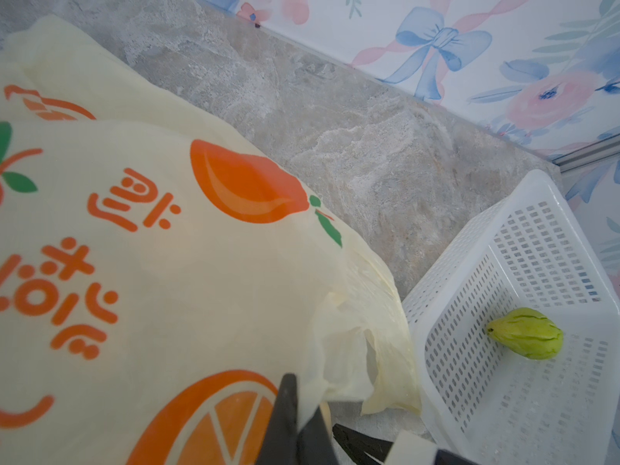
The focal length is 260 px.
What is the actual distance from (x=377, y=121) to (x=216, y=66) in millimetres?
231

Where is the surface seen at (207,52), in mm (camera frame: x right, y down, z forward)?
(-119, -194, 297)

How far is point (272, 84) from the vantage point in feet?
1.076

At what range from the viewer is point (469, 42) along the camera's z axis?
38.7cm

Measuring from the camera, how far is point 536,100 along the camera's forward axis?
1.583 ft

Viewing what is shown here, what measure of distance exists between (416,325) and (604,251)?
2.013ft

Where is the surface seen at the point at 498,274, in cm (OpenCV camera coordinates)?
(31.8, 6.7, 46.0)

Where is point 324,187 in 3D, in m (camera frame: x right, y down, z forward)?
(0.017, -0.053, 0.331)

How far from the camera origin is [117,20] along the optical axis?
0.260 metres

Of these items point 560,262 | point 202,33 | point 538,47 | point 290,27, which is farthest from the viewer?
point 560,262

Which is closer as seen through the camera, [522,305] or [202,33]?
[202,33]

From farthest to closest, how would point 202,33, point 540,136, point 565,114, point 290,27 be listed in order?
point 540,136 → point 565,114 → point 290,27 → point 202,33

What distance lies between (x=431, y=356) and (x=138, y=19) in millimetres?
509

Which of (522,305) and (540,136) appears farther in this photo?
(540,136)

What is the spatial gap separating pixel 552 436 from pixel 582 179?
545mm

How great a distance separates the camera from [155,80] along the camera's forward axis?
0.264 metres

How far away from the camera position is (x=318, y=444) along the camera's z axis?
6.4 cm

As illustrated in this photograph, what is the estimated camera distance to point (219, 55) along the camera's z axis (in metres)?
0.303

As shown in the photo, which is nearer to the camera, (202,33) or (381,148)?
(202,33)

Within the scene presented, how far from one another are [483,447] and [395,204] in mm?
313

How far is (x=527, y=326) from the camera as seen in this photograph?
389 millimetres

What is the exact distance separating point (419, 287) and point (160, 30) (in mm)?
412

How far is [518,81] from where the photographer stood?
44.6 centimetres
